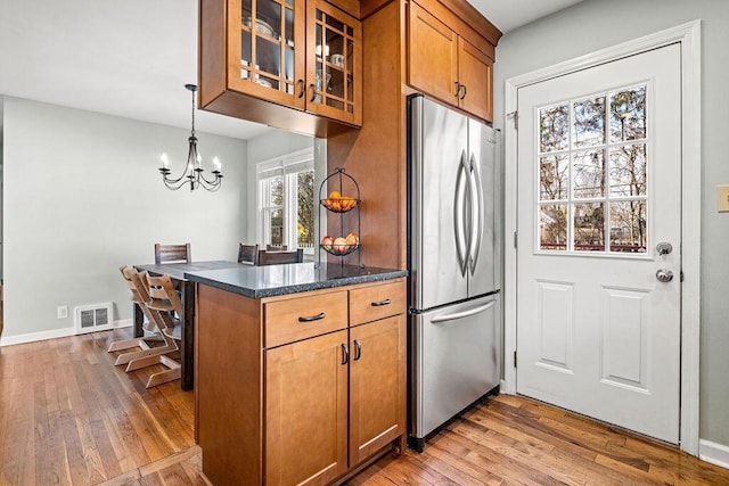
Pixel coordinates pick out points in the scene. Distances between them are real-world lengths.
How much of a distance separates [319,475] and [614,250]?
1973 millimetres

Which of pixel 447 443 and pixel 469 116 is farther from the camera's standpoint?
pixel 469 116

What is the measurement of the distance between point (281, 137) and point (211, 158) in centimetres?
116

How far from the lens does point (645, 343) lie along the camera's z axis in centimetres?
200

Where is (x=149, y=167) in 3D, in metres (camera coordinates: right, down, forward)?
(-2.75, -0.96, 4.63)

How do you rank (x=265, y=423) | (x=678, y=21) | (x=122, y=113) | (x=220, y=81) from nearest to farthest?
(x=265, y=423), (x=220, y=81), (x=678, y=21), (x=122, y=113)

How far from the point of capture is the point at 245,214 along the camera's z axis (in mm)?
5703

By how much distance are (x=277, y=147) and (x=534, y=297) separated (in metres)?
3.89

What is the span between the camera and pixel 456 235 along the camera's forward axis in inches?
82.1

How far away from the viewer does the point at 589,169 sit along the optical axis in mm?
2184

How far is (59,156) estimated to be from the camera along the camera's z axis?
13.2 feet

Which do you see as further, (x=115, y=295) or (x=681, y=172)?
(x=115, y=295)

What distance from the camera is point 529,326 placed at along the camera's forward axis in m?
2.45

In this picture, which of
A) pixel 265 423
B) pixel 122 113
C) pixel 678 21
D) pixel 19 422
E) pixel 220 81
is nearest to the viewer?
pixel 265 423

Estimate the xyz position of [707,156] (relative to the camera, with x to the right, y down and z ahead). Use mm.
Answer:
(1718, -433, 1810)

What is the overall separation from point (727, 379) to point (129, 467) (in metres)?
2.98

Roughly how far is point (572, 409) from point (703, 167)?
154 cm

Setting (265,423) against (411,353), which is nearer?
(265,423)

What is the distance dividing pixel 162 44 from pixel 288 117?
65.2 inches

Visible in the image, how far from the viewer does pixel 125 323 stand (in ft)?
14.7

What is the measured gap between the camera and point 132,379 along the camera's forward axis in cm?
290

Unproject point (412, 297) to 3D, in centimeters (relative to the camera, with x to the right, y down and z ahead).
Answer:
(25, 29, 190)

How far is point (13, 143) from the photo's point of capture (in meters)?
3.76
